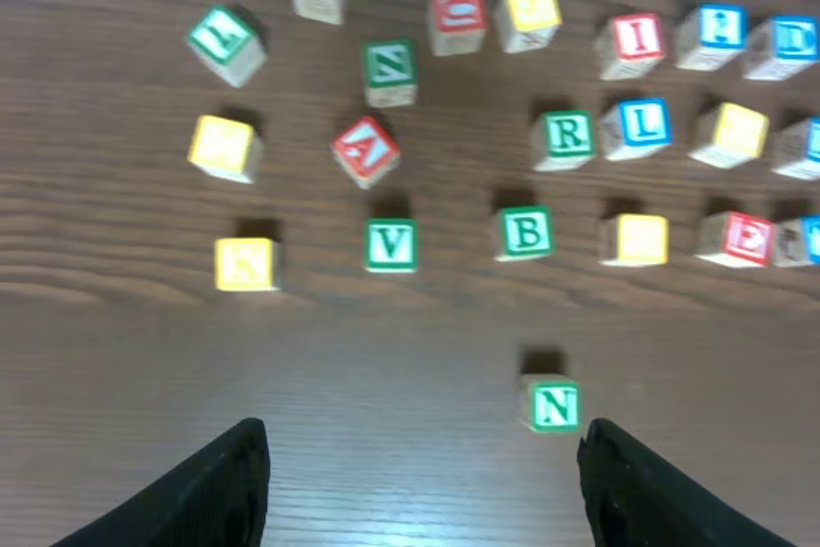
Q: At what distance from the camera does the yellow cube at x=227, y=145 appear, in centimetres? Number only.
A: 29.1
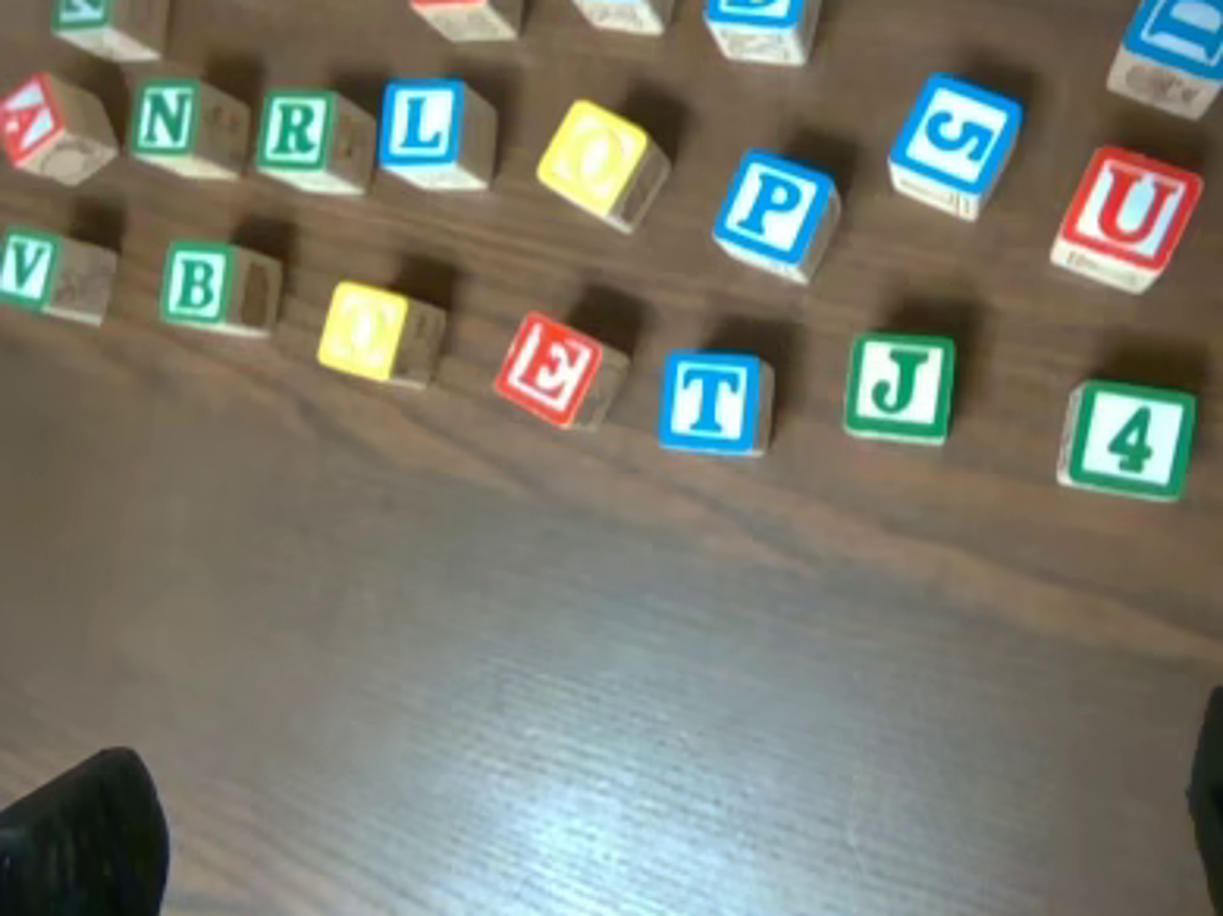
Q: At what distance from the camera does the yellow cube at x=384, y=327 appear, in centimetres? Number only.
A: 35.2
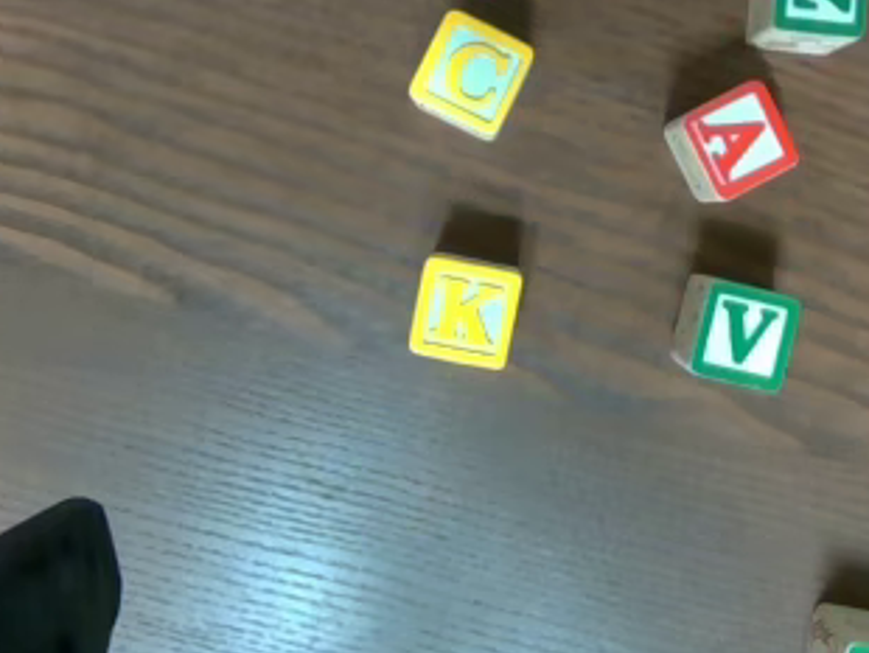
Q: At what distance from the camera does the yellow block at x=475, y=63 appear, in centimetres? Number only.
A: 27.6
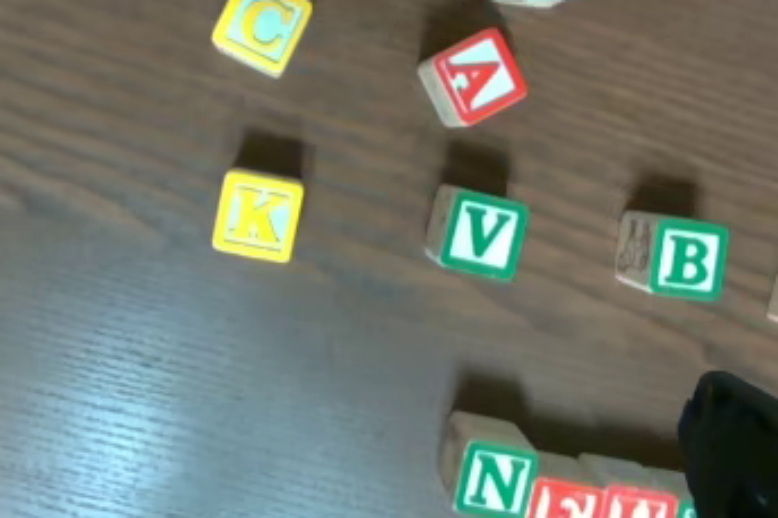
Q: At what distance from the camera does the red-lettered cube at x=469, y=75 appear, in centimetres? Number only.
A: 28.1
